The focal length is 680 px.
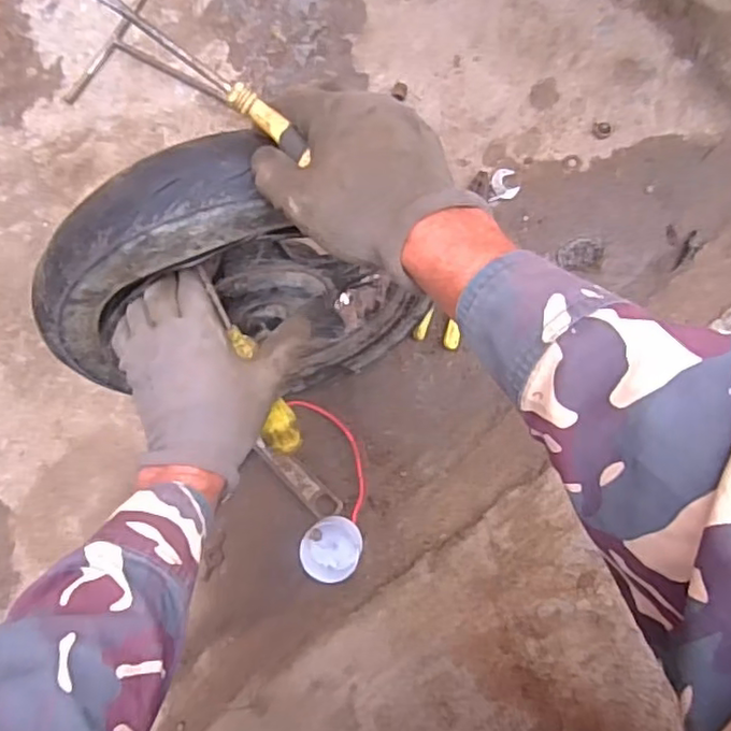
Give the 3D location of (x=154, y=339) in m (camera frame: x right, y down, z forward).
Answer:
(-0.145, -0.018, 0.464)

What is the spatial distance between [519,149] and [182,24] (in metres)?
0.43

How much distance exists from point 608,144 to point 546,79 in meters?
0.10

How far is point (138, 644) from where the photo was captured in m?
0.37

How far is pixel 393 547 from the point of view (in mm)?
707

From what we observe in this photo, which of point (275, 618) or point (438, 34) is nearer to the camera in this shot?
point (275, 618)

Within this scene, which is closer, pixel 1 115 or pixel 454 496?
pixel 454 496

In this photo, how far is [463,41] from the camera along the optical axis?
0.79m

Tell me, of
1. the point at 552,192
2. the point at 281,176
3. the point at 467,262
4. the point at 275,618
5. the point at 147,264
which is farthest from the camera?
the point at 552,192

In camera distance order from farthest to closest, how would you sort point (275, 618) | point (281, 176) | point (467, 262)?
1. point (275, 618)
2. point (281, 176)
3. point (467, 262)

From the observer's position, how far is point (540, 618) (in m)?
0.64

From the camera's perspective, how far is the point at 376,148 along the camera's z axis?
36.5 centimetres

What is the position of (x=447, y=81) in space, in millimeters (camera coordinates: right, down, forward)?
(95, -329, 783)

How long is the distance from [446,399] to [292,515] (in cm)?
20.4

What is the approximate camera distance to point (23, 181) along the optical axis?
792 mm

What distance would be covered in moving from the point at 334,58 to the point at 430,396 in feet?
1.35

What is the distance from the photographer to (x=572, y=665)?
2.019 feet

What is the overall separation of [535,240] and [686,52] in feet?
0.93

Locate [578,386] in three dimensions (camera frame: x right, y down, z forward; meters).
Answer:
(0.096, 0.009, 0.304)

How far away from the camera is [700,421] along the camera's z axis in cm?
27.7

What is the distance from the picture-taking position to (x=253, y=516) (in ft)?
2.37

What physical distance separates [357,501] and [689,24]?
0.66m

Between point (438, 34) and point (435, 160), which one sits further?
point (438, 34)
